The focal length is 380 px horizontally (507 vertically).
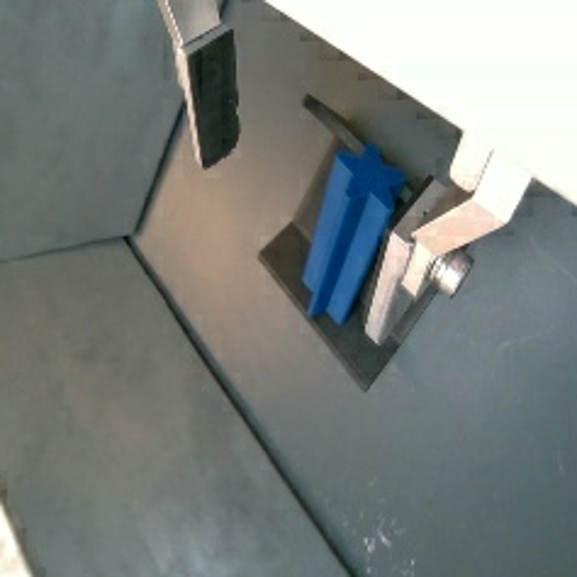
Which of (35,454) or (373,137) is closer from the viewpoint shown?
(373,137)

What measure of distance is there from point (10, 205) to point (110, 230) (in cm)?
10.4

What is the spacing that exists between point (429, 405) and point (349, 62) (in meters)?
0.212

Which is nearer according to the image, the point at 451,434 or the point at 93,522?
the point at 451,434

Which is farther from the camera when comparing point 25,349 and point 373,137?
point 25,349

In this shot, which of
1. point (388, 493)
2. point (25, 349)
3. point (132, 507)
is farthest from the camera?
point (25, 349)

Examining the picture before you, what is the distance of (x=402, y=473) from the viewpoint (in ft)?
1.018

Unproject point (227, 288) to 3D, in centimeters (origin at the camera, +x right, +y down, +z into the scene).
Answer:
(-6.1, 0.0, 37.9)

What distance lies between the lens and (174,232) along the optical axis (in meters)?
0.408

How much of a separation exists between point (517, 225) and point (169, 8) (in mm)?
239

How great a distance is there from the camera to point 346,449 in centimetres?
33.2

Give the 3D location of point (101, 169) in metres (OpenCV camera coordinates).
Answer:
(-0.199, -0.095, 0.395)

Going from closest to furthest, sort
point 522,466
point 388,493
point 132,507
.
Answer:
point 522,466
point 388,493
point 132,507

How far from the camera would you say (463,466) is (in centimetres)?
28.8

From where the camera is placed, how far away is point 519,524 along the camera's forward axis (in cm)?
27.4

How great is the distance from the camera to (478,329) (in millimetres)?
276

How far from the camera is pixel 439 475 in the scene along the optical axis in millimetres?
297

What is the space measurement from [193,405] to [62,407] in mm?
132

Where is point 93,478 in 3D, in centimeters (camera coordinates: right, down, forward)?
(-18.3, 13.4, 34.6)

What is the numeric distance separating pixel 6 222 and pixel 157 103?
20.2 centimetres

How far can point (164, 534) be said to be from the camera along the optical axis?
0.333 meters

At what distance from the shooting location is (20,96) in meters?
0.355

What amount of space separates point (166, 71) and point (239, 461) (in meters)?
0.291
